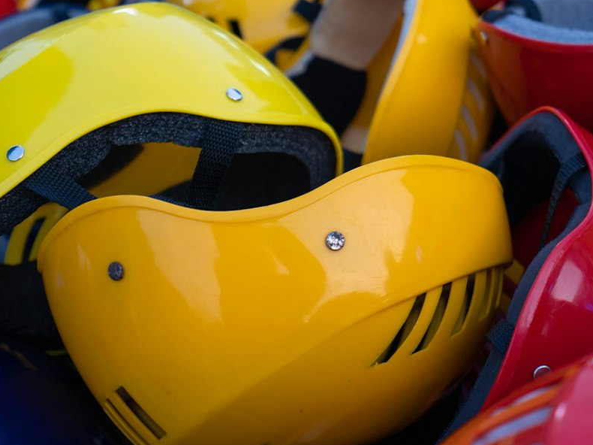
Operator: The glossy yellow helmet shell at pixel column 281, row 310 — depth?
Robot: Around 688 mm.
